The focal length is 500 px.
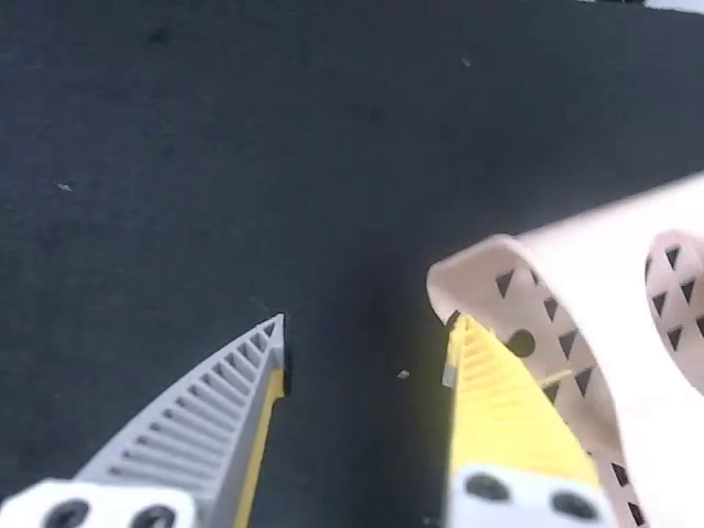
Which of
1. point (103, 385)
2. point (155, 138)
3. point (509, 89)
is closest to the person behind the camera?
point (103, 385)

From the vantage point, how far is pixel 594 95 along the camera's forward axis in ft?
0.774

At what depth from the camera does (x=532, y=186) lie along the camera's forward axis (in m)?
0.222

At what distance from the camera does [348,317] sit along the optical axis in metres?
0.199

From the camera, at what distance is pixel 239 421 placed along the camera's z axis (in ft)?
0.309

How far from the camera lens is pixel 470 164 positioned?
0.221 meters

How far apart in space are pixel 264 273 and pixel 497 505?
14.1 cm

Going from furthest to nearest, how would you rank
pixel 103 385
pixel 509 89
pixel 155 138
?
pixel 509 89
pixel 155 138
pixel 103 385

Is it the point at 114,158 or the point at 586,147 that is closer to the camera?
the point at 114,158

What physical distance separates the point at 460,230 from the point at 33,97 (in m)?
0.187

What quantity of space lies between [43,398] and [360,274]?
126 mm

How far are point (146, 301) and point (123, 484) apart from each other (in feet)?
0.406

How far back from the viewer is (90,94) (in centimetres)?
21.1

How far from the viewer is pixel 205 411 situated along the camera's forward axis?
3.76 inches

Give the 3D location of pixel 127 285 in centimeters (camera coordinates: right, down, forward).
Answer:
(-8.2, 1.1, 19.4)

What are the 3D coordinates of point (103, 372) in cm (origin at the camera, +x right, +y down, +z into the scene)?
(-8.7, 4.2, 18.6)

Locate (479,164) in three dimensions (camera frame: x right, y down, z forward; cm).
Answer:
(6.2, -4.1, 22.2)

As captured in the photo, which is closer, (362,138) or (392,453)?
(392,453)

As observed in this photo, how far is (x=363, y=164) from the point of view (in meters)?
0.216

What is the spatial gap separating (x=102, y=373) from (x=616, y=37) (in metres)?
0.276

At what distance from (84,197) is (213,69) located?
0.077m

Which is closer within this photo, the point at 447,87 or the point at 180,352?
the point at 180,352

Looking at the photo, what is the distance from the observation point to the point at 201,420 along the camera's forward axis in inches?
3.66
